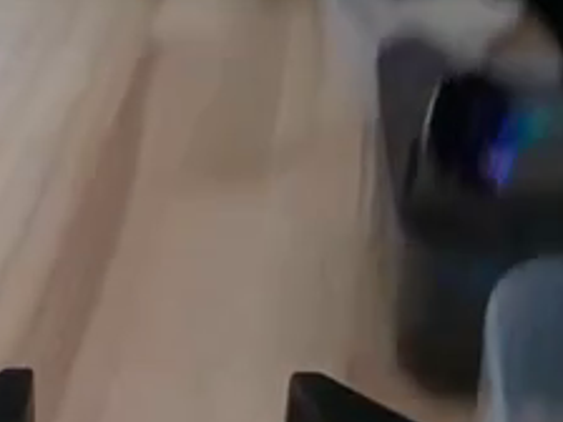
Between pixel (192, 84) and pixel (109, 192), what's closest to the camera?
Pixel (109, 192).
How much is the distance from pixel (405, 280) to pixel (310, 8)?
31.1 centimeters.
What is the Euclidean distance between pixel (325, 89) and pixel (109, 192)?
14.5 centimeters.
More than 20 centimeters between the camera and pixel (405, 280)? (Y/N)
Y.
